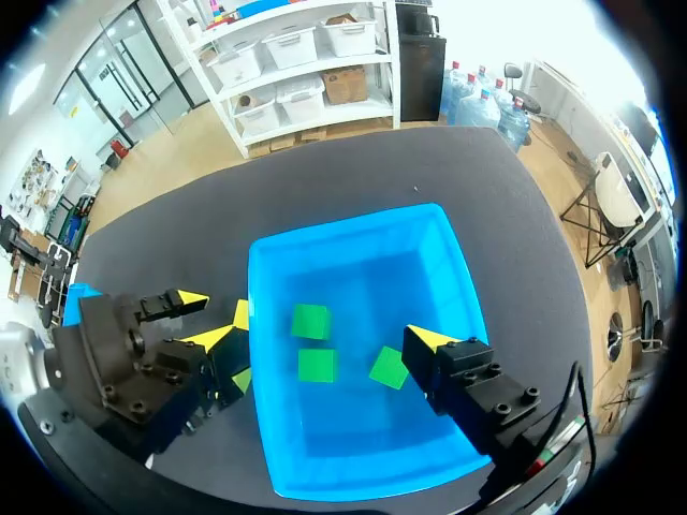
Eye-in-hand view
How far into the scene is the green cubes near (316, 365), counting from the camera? 17.0 cm
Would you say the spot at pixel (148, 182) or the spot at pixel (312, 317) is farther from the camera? The spot at pixel (148, 182)
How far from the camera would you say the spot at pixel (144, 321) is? 16.0 cm
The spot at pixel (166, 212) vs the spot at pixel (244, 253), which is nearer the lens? The spot at pixel (244, 253)
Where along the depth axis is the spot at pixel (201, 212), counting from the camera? 32.7 cm
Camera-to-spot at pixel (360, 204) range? 27.4 cm
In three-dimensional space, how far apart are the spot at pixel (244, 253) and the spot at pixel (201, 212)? 13.2 cm
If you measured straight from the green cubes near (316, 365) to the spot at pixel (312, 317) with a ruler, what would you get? 4.3 cm
